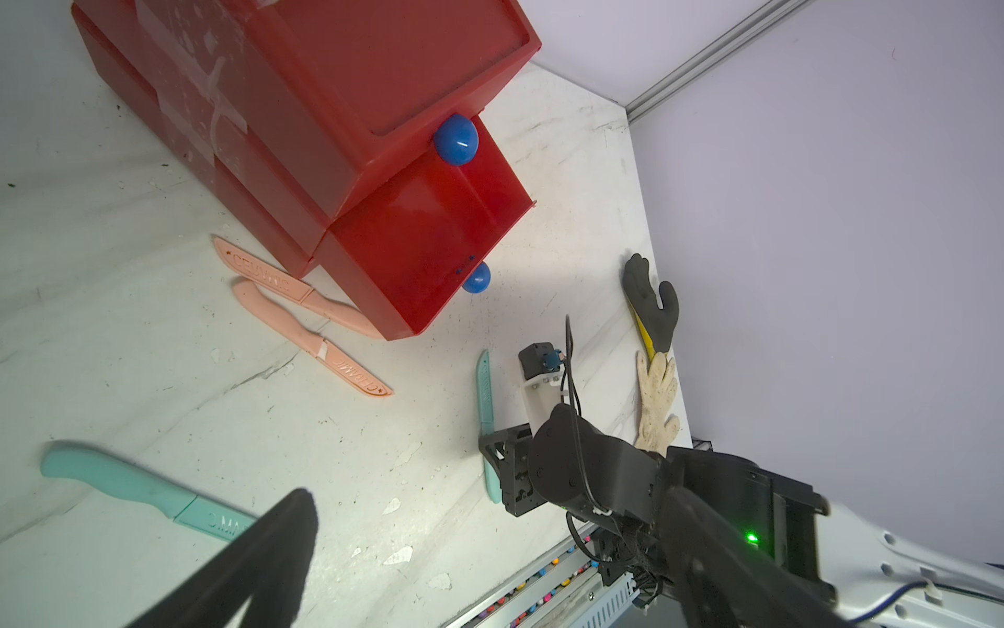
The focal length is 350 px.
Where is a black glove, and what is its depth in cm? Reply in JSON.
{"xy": [657, 319], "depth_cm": 68.0}
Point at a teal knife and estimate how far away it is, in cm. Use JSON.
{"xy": [110, 474], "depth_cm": 24.7}
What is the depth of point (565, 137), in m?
0.642
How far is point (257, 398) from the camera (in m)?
0.307
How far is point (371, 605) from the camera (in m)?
0.332
